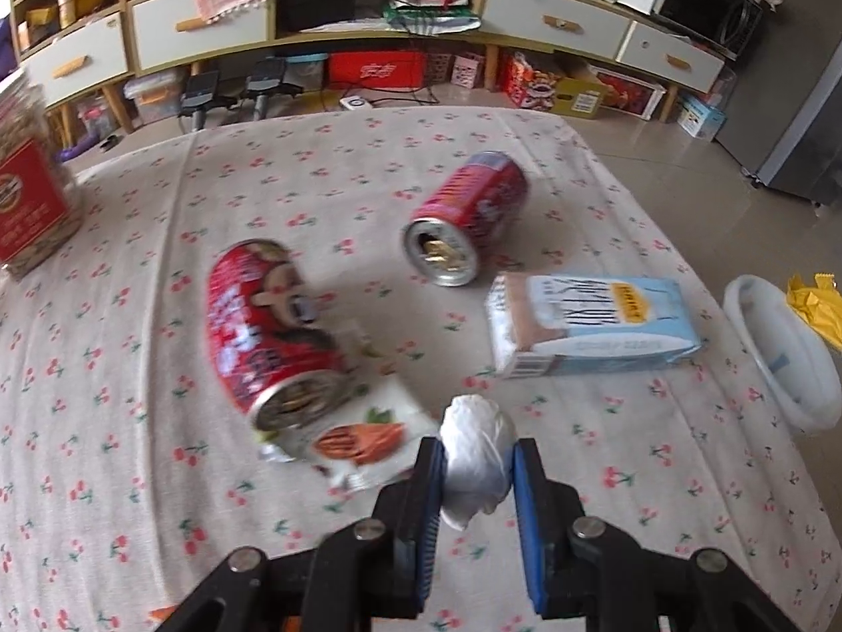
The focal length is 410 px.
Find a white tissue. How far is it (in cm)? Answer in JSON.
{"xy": [477, 436], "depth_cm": 11.0}
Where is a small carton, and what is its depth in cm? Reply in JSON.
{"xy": [551, 322], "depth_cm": 20.1}
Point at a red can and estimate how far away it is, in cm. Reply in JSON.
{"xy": [281, 367], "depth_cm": 14.7}
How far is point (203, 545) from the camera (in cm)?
14.0
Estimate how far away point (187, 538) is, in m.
0.138
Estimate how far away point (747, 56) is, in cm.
105.3
